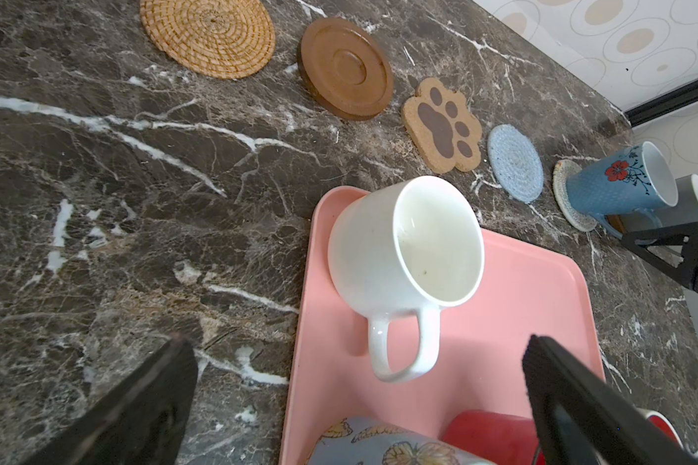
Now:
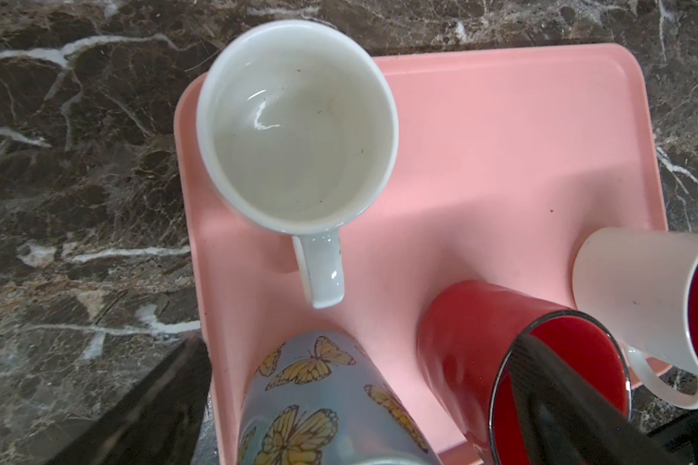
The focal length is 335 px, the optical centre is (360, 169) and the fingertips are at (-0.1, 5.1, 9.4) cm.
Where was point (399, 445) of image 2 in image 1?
out of view
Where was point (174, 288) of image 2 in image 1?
[270, 339]
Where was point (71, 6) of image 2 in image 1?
[269, 118]
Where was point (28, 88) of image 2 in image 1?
[227, 155]
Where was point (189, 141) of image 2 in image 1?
[318, 226]
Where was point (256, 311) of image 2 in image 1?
[324, 384]
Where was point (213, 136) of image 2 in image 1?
[392, 226]
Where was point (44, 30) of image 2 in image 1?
[249, 125]
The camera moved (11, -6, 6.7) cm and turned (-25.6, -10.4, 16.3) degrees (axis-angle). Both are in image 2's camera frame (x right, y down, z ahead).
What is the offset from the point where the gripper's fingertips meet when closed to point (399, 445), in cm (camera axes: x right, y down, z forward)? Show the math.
Same point in image 1: out of view, so can't triangulate
Depth by eye ≈ 11.8 cm
Right of the camera ≈ 1.4 cm
Down from the camera ≈ 9.1 cm
From the fingertips = (right, down, depth) − fingertips = (1.4, 9.1, 11.8) − (-0.1, 5.1, 9.4) = (1.5, 4.0, 2.4) cm
Would the fingertips close on that exact spot? no
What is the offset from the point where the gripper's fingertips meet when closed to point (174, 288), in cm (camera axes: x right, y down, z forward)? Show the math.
Same point in image 1: (270, 339)
Lens distortion: small
With the camera's turn undone = (270, 339) rotated by (25.6, 10.4, -16.3) degrees = (364, 184)
Parallax in x = 364 − 174 = 190 px
Pixels from centre = 364 − 360 = 4 px
Depth = (focal length × move right − pixels from centre × move ahead) ÷ parallax = (335 × 11 − 4 × 6.7) ÷ 190 = (3685 − 26.8) ÷ 190 = 3658.2 ÷ 190 = 19.3 cm
Right of the camera ≈ -10.8 cm
Down from the camera ≈ 6.4 cm
From the fingertips = (right, down, depth) − fingertips = (-10.8, 6.4, 19.3) − (-0.1, 5.1, 9.4) = (-10.7, 1.3, 9.9) cm
Would the fingertips close on that exact spot? no
